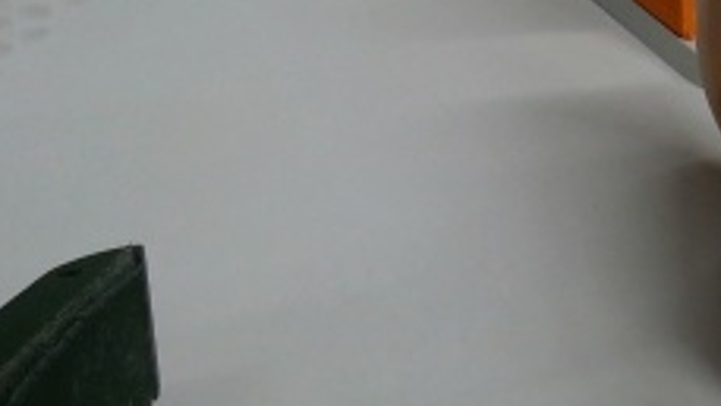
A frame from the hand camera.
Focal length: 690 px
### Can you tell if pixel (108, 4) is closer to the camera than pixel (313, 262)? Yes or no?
no

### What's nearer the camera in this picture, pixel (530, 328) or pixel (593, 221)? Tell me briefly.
Between pixel (530, 328) and pixel (593, 221), the one closer to the camera is pixel (530, 328).

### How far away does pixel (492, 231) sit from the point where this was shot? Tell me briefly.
Measured from the camera, pixel (492, 231) is 0.206 metres away.

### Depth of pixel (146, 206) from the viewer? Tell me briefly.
Pixel (146, 206) appears at a camera distance of 0.199 metres.

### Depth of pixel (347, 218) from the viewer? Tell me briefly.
Measured from the camera, pixel (347, 218) is 0.203 metres away.

